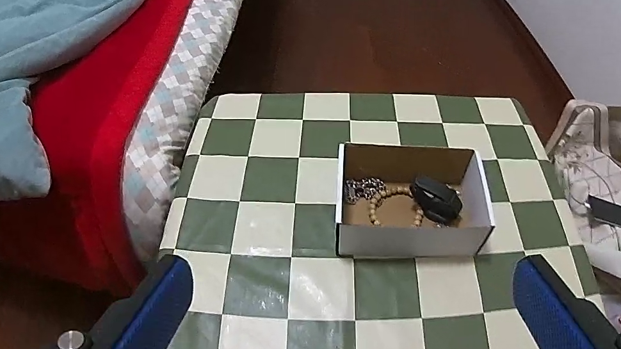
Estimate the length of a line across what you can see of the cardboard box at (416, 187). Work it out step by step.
Physical span ≈ 13.8 cm
Edge pixels: (413, 257), (418, 147)
Span in pixels = √((418 - 413)² + (257 - 147)²) = 110 px
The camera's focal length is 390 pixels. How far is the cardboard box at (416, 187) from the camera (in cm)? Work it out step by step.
Depth = focal length · physical span / span in pixels = 390 · 13.8 / 110 = 48.9 cm
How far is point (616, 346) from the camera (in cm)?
6.4
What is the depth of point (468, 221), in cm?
48.8
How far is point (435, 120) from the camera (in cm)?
62.8
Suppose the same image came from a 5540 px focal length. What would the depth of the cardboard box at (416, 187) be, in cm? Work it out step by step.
Depth = focal length · physical span / span in pixels = 5540 · 13.8 / 110 = 695.0 cm
